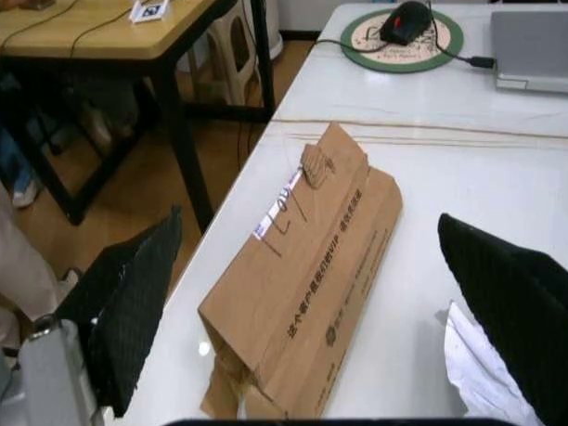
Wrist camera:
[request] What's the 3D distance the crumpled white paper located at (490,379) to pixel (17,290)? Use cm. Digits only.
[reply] 133.2
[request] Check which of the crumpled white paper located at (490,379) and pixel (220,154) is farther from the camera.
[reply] pixel (220,154)
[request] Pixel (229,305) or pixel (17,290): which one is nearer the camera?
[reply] pixel (229,305)
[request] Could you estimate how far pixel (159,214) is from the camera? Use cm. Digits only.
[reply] 153.3
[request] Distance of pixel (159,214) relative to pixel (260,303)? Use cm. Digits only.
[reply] 145.5
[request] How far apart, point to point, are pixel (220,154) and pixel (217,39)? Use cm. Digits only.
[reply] 50.4
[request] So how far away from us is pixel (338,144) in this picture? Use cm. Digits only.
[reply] 30.5
